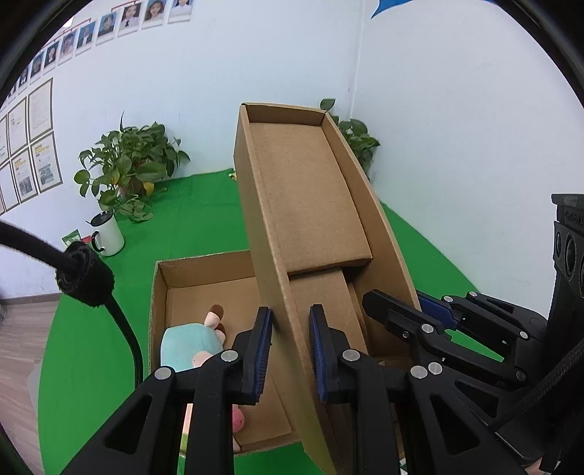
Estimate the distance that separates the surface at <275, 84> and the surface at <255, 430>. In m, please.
1.109 meters

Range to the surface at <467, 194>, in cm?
Maybe 57.2 centimeters.

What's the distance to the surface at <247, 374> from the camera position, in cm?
I'd estimate 7.1 centimeters.

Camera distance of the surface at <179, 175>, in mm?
Roughly 985 millimeters from the viewpoint.

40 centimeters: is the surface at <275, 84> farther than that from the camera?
Yep.

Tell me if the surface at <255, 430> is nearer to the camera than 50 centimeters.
Yep.

